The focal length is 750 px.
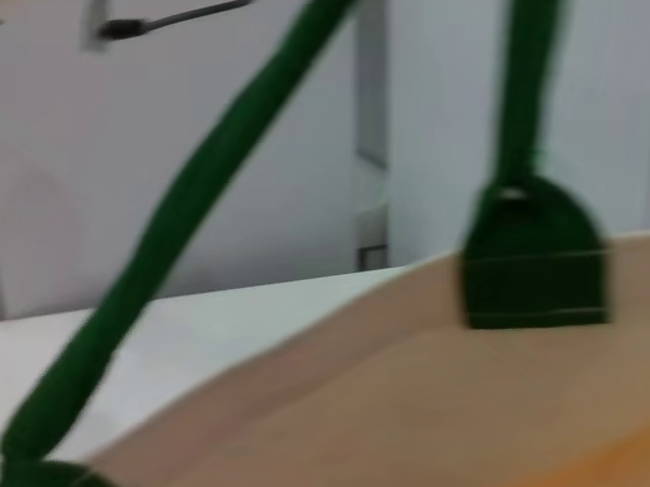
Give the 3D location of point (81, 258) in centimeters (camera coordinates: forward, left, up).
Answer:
(78.9, 25.5, -1.6)

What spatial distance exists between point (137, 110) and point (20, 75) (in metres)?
0.113

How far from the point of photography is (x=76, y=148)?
75.7cm

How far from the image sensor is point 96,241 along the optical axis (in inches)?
31.11

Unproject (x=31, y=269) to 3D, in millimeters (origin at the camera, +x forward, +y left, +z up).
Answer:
(771, 299, -27)

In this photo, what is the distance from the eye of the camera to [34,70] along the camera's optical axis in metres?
0.718

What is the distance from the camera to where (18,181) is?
74.3 centimetres

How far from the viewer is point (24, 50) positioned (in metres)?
0.709

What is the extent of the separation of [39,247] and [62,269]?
0.034 m

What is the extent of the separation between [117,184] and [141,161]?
0.035m

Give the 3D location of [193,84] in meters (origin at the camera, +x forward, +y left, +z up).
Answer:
(0.784, 0.136, 0.166)

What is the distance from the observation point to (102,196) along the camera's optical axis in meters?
0.780

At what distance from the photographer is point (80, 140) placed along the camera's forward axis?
75.5 cm

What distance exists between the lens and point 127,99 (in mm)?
762

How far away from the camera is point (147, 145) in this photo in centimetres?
78.3
